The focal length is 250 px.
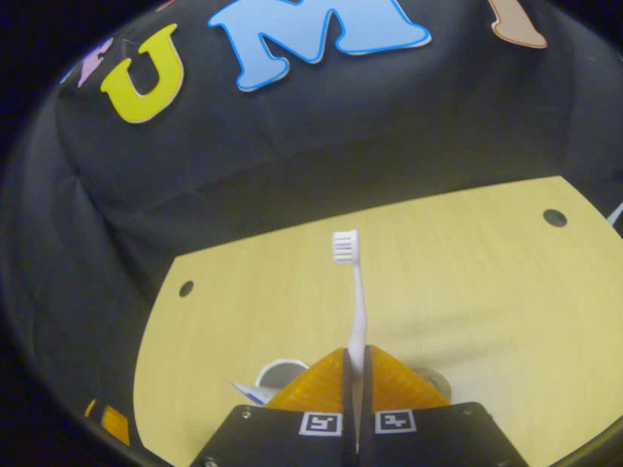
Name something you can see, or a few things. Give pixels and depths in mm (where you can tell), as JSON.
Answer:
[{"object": "toothbrush", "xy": [360, 324]}, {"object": "table", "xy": [512, 308], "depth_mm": 231}]

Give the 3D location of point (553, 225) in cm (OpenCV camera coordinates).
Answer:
(45.1, -2.8, 28.4)

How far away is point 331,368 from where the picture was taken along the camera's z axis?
0.351 ft

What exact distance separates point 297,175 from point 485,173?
400 millimetres

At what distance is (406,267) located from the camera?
0.372m

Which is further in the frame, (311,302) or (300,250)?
(300,250)

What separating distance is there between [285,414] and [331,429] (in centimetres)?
1.8

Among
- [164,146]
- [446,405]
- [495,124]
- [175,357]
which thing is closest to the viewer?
[446,405]

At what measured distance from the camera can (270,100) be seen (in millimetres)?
366

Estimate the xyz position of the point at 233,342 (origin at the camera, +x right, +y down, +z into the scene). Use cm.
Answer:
(-15.3, 22.0, 38.5)

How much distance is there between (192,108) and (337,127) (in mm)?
300

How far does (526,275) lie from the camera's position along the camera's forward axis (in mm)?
253

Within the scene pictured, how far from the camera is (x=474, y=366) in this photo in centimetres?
20.3

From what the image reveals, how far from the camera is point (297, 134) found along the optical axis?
0.413 metres

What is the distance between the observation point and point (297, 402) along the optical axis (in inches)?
3.06

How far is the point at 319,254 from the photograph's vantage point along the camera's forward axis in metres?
0.484

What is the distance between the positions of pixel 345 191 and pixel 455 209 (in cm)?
23.8

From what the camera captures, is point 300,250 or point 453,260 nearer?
point 453,260
